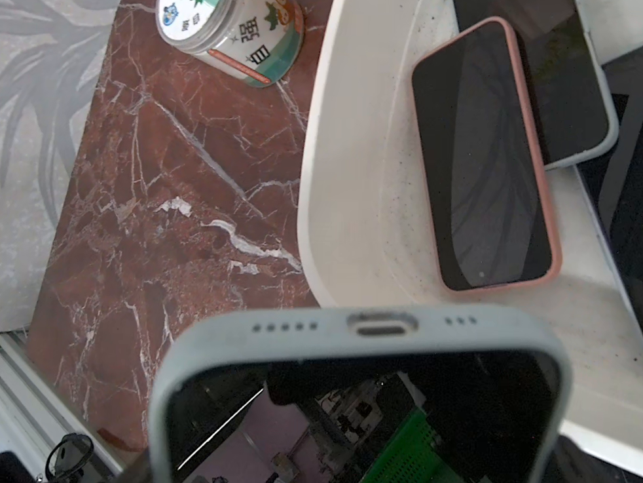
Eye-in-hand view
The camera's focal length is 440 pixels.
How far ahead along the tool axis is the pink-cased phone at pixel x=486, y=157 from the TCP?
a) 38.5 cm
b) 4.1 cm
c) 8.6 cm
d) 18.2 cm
d
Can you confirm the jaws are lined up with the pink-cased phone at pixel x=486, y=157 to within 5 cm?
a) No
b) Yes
a
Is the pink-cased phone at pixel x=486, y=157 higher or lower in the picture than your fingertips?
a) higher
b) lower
a
